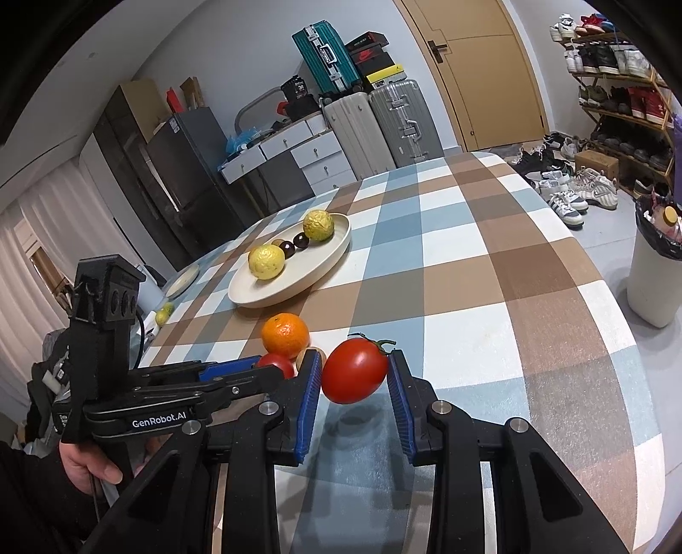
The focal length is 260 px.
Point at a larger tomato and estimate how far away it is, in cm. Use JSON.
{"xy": [356, 371], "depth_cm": 11.3}
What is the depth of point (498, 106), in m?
1.640
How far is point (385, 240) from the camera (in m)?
0.330
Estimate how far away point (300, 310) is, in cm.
29.0
